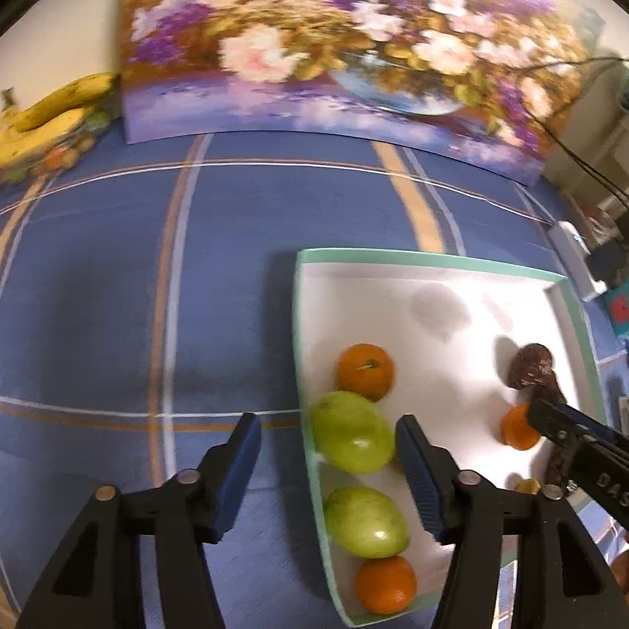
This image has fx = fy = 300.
At what distance from the camera does the orange appear in cm?
about 11.6 cm
Edge to edge, how wide is the green mango in cm?
about 3.5 cm
Distance of the green mango from the lens in cm?
about 13.4 cm
